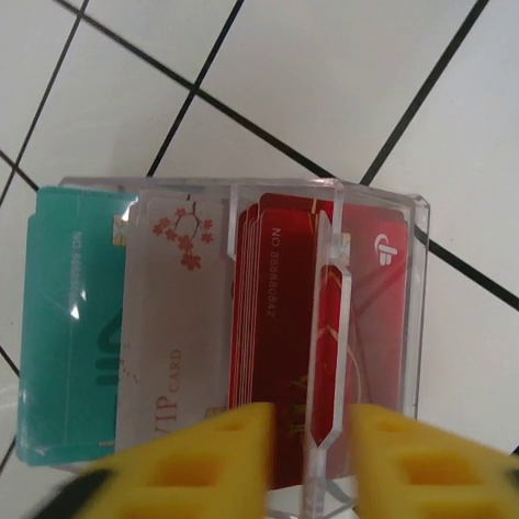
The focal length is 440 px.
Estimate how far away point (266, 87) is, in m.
0.19
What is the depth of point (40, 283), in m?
0.14
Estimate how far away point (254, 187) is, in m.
0.13
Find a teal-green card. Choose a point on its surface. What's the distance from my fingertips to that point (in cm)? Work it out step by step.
Where the fingertips would meet: at (311, 423), depth ≈ 9.4 cm
Teal-green card: at (74, 274), depth ≈ 14.4 cm
Forward = object depth - fingertip depth = 14.4 - 9.4 = 5.0 cm
Right of the fingertips ≈ -7.9 cm
Down from the fingertips ≈ -3.1 cm
Straight-line distance = √(forward² + right² + down²) = √(5.0² + (-7.9)² + (-3.1)²) = 9.8 cm
